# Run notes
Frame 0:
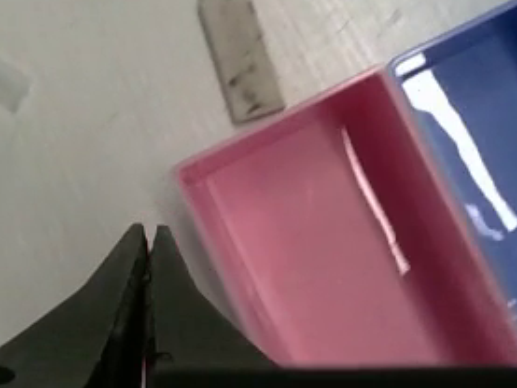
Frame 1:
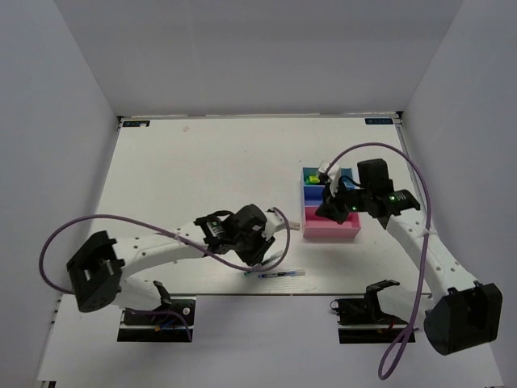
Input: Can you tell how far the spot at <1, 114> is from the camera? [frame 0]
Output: ~30.2 centimetres
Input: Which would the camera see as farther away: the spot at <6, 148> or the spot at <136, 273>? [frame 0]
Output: the spot at <6, 148>
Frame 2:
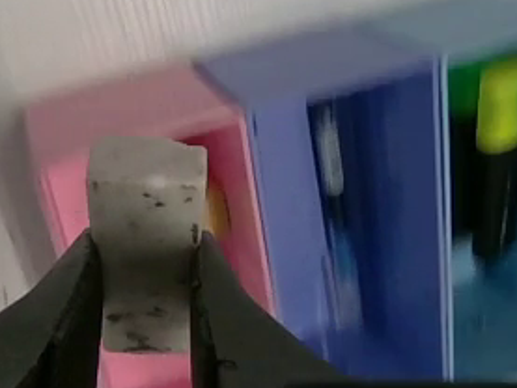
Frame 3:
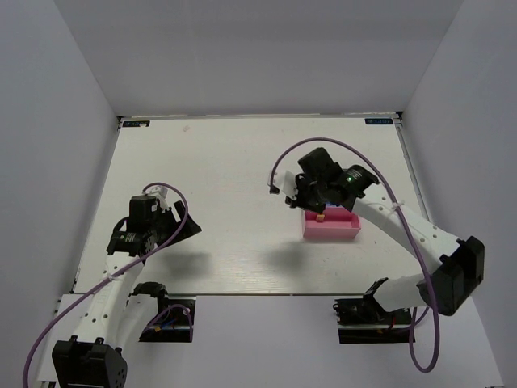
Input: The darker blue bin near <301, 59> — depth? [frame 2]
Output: ~29.2 centimetres
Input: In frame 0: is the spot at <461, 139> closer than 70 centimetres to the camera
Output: yep
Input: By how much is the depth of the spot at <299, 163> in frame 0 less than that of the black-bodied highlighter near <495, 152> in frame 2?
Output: 5.0 centimetres
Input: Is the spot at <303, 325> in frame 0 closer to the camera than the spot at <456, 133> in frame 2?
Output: yep
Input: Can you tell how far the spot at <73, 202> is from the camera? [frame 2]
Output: ~31.3 centimetres
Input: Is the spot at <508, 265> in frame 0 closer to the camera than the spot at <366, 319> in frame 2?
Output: yep
